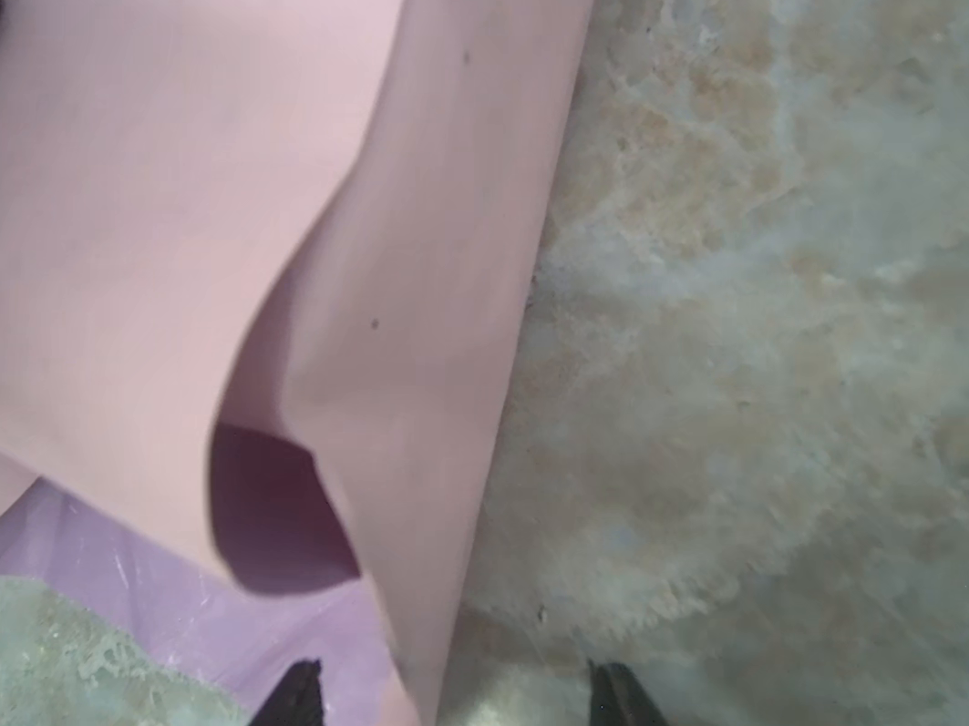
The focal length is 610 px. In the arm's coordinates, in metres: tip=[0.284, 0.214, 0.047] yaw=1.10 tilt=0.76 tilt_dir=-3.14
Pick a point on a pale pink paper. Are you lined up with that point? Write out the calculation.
Pale pink paper: pixel (178, 202)
Where the gripper would land if lowered vertically: (517, 643)
Offset right in the image ≈ -0.016 m
Offset up in the image ≈ 0.062 m
Image right, in the arm's axes = (cos(yaw), sin(yaw)) = (cos(1.10), sin(1.10)) = (0.454, 0.891)
Image up, in the arm's axes = (-sin(yaw), cos(yaw)) = (-0.891, 0.454)
Move = offset right × image right + offset up × image up = -0.016 × (0.454, 0.891) + 0.062 × (-0.891, 0.454) = (-0.063, 0.014) m
New position = tip + move = (0.284, 0.214) + (-0.063, 0.014) = (0.221, 0.228) m
Distance to move = √((-0.063)² + 0.014²) = 0.065 m
Lined up (within 0.02 m)? 0.065 ≥ 0.02, so no
